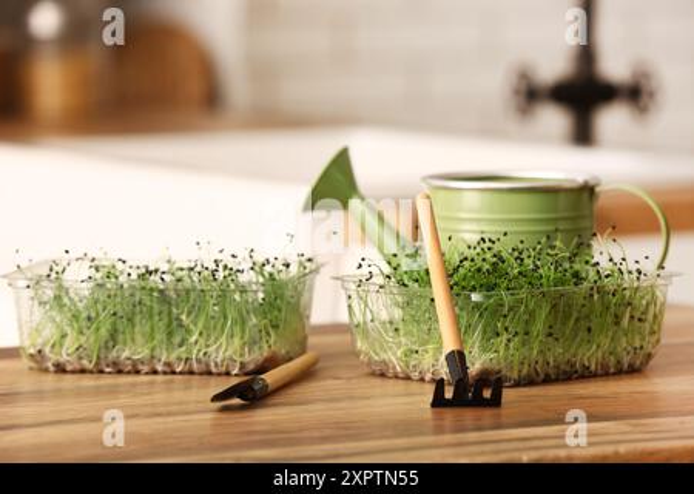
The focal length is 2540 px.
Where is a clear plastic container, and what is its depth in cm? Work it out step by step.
Position in the image: (509, 331)
Edges: (352, 331), (660, 328)
Apparent span = √((660 − 352)² + (331 − 328)²) = 308 px
Physical span ≈ 19.8 cm
Depth = focal length × physical span / apparent span = 2540 × 19.8 / 308 = 163.3 cm
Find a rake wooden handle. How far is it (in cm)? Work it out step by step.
Position in the image: (438, 275)
Edges: (421, 193), (454, 349)
Apparent span = √((454 − 421)² + (349 − 193)²) = 159 px
Physical span ≈ 9.9 cm
Depth = focal length × physical span / apparent span = 2540 × 9.9 / 159 = 158.2 cm
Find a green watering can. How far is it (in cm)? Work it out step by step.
Position in the image: (483, 207)
Edges: (307, 201), (665, 216)
Apparent span = √((665 − 307)² + (216 − 201)²) = 358 px
Physical span ≈ 23.8 cm
Depth = focal length × physical span / apparent span = 2540 × 23.8 / 358 = 168.9 cm
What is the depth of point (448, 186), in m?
1.689
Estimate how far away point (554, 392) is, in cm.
159.8
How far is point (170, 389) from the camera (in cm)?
161.2
